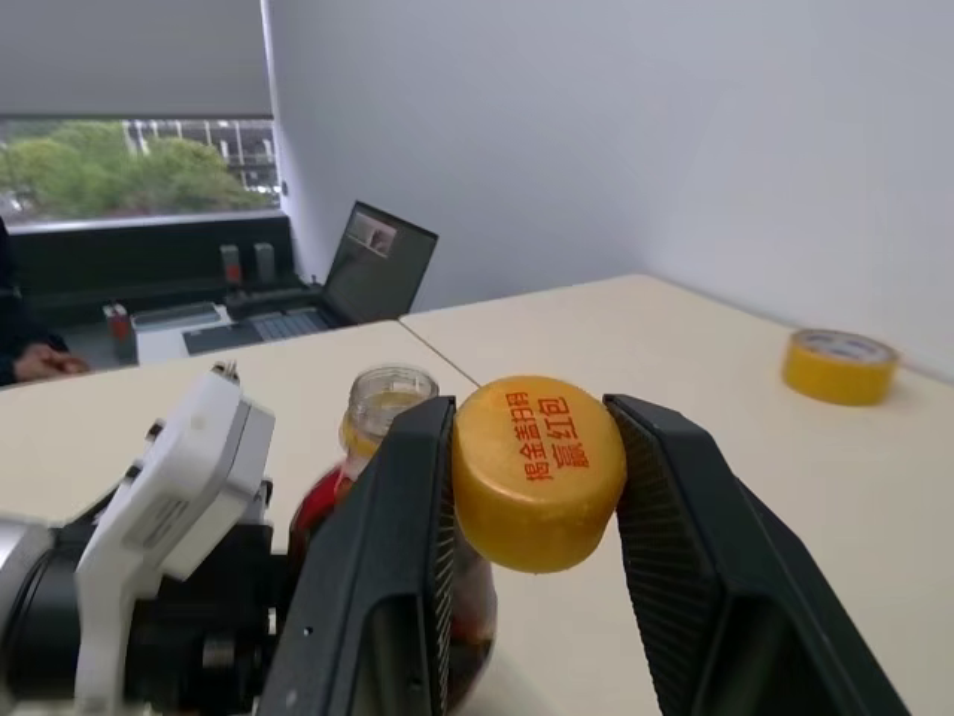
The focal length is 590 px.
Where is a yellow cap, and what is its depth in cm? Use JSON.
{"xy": [538, 470], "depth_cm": 8.3}
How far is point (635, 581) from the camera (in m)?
0.083
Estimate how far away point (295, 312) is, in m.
1.104
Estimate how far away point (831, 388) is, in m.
0.532
